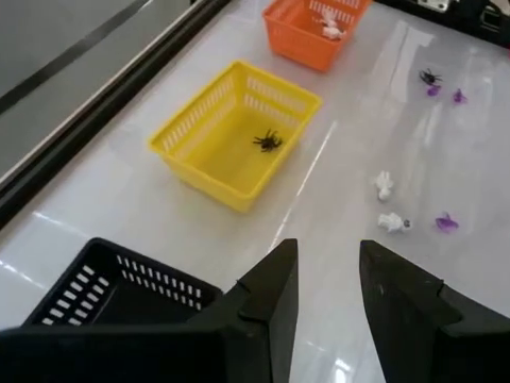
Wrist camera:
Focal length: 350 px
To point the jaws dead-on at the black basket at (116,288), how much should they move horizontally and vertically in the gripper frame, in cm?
16.5 centimetres left, then 11.8 centimetres down.

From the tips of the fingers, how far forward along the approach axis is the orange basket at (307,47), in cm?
39.6 centimetres.

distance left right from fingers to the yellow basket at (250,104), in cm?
7.0 centimetres left.

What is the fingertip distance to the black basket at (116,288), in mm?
251 millimetres.

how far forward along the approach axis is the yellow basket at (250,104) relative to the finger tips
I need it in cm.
32.9 centimetres.

